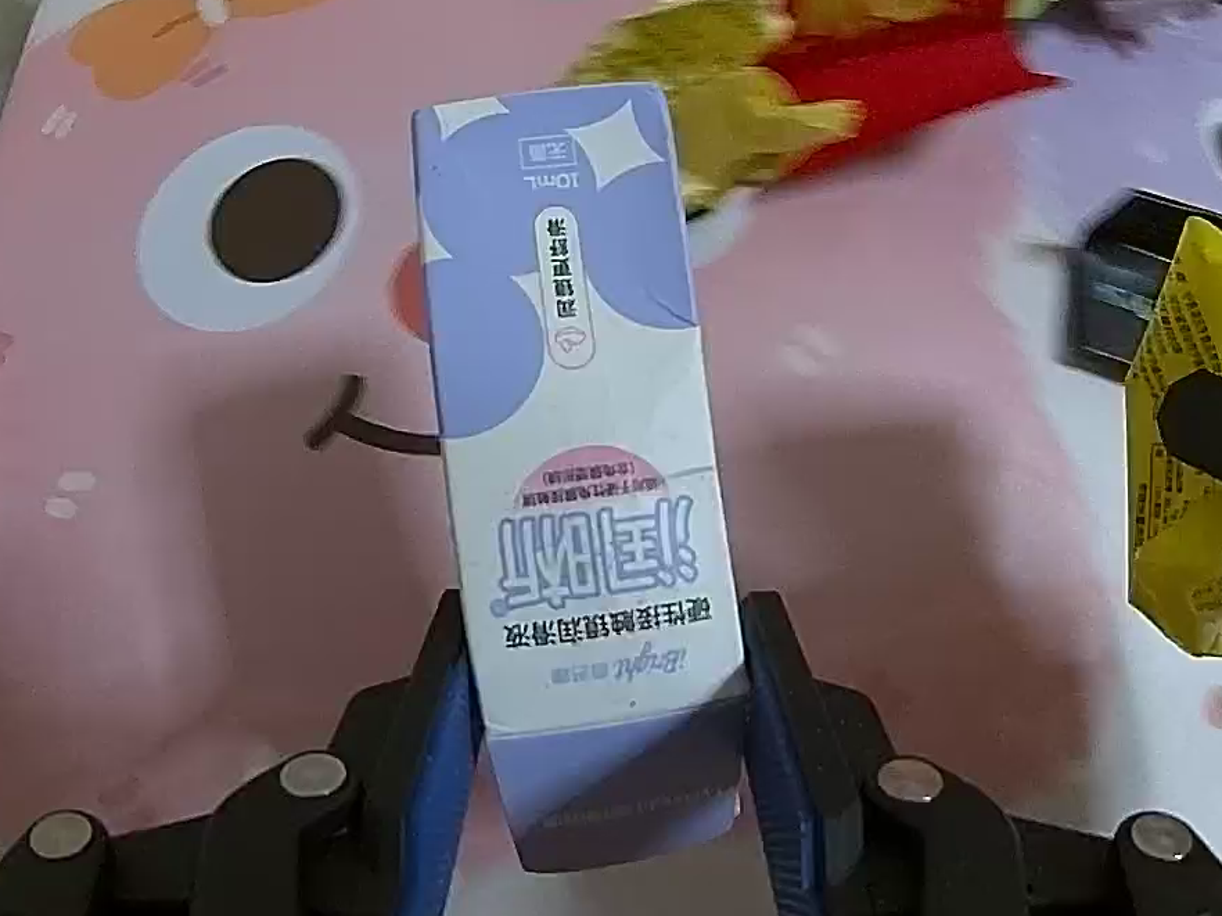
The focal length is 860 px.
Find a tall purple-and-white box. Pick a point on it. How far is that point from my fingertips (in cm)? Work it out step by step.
Where the fingertips would meet: pixel (595, 626), depth ≈ 13.1 cm
Tall purple-and-white box: pixel (559, 283), depth ≈ 11.1 cm
Ahead = object depth − fingertip depth = 11.1 − 13.1 = -2.0 cm
Right of the fingertips ≈ -0.5 cm
Down from the fingertips ≈ -5.0 cm
Total distance = √(ahead² + right² + down²) = √((-2.0)² + (-0.5)² + (-5.0)²) = 5.4 cm
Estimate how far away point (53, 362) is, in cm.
21.1
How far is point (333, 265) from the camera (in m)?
0.225
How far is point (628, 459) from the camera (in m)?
0.109
